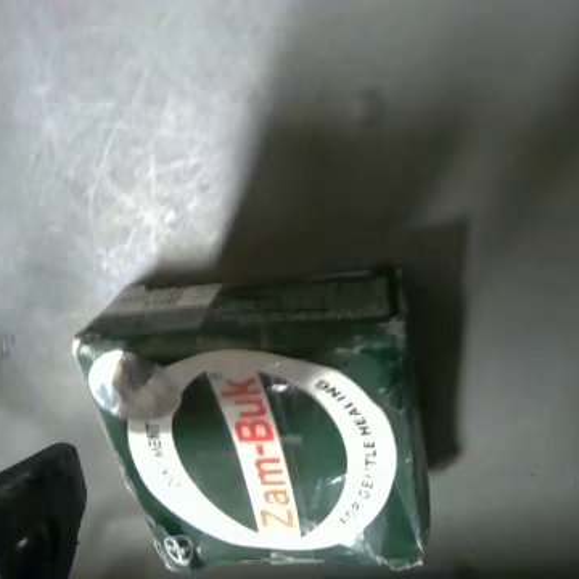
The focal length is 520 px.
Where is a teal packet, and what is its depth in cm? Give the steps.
Position in the image: (277, 473)
Opposite edges: (108, 438), (417, 416)
Size in the image = sqrt((417 - 108)**2 + (438 - 416)**2) = 310 px
Actual size ~ 6.1 cm
Distance = focal length * actual size / size in the image = 520 * 6.1 / 310 = 10.2 cm
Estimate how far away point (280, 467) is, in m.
0.10
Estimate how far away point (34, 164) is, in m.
0.10
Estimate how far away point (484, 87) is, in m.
0.09
